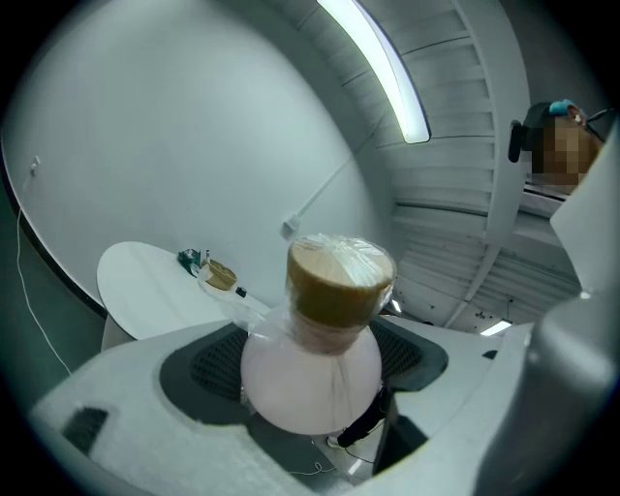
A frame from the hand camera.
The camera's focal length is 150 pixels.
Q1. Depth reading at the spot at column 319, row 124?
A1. Its depth is about 91.2 centimetres.

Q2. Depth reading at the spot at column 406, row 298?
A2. 396.1 centimetres or so.

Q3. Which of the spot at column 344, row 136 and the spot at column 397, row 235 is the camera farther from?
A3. The spot at column 397, row 235 is farther.

